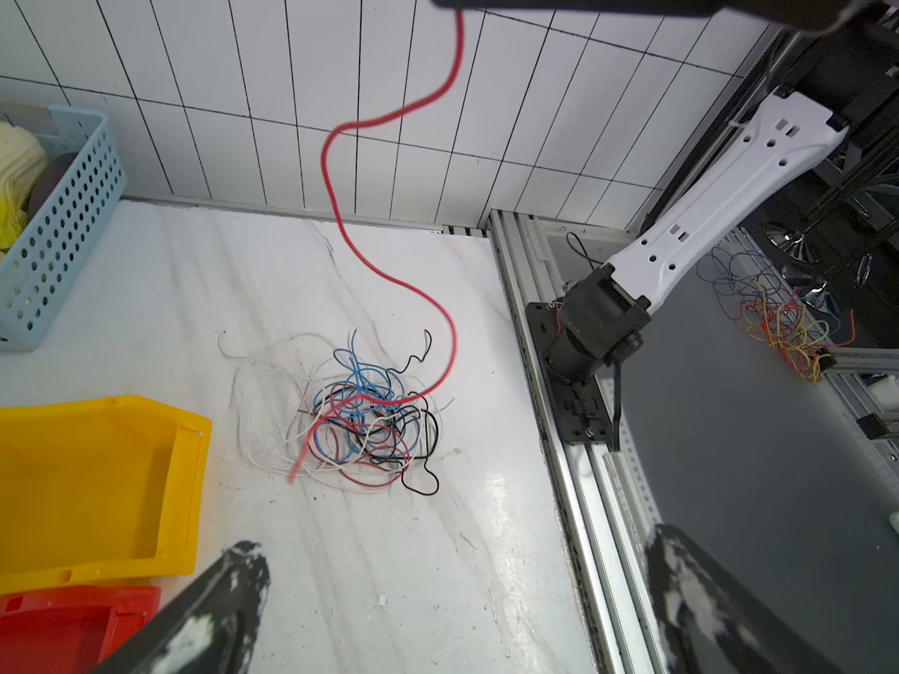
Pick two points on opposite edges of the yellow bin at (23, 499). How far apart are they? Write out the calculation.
Real span ≈ 12.0 cm
Edge pixels: (31, 407), (50, 587)
Apparent span = sqrt((50 - 31)^2 + (587 - 407)^2) = 181 px
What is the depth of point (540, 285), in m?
0.566
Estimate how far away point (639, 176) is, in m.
0.621
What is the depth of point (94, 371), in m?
0.368
